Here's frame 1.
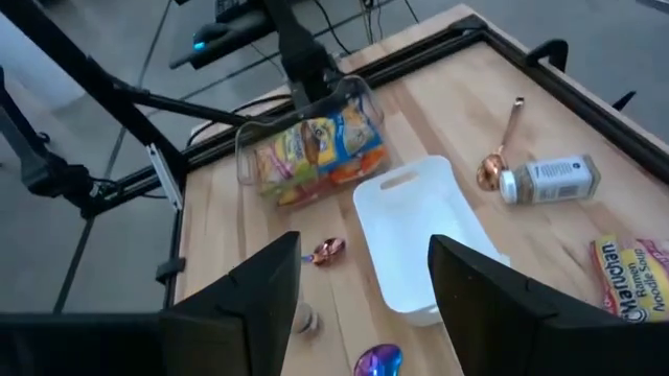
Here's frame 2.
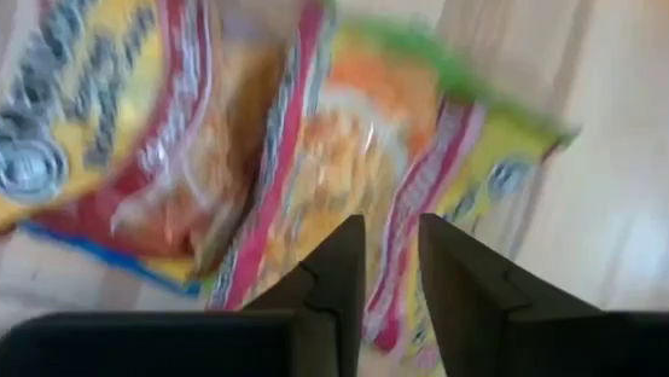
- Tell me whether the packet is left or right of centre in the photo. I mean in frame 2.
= left
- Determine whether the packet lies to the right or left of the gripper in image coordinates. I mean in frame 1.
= right
